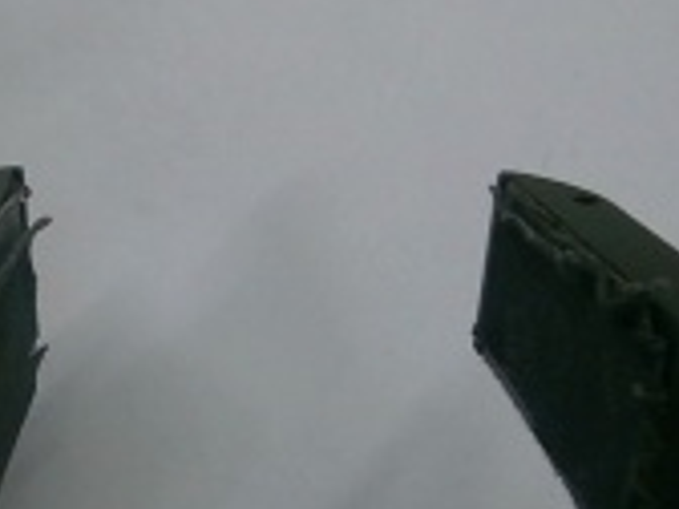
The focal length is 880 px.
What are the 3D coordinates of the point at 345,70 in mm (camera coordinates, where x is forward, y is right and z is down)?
(171, 1, -35)

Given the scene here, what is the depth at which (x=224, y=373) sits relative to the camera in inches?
5.13

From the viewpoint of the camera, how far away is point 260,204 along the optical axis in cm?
14.8

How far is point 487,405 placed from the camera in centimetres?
14.4

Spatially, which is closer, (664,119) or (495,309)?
(495,309)

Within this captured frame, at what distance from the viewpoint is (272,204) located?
0.489ft

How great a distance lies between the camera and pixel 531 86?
0.187 m

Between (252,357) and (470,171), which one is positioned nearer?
(252,357)

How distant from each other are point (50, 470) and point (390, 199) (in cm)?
7.6

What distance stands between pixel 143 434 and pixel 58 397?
1.3 cm

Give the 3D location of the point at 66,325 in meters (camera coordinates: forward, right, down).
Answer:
(0.125, -0.040, 0.010)

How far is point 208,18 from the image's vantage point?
0.166 m

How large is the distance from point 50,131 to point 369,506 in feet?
0.257

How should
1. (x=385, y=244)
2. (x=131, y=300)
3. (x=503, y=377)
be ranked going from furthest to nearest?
(x=385, y=244) > (x=131, y=300) > (x=503, y=377)

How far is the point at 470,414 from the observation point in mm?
142

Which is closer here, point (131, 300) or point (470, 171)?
point (131, 300)

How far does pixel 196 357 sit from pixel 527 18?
11.3 centimetres

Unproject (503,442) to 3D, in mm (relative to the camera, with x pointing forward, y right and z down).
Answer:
(142, 25, 29)

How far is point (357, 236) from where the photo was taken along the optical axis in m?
0.152

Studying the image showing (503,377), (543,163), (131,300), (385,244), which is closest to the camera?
(503,377)

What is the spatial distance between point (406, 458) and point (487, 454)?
14 millimetres

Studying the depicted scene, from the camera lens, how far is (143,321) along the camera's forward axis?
130mm
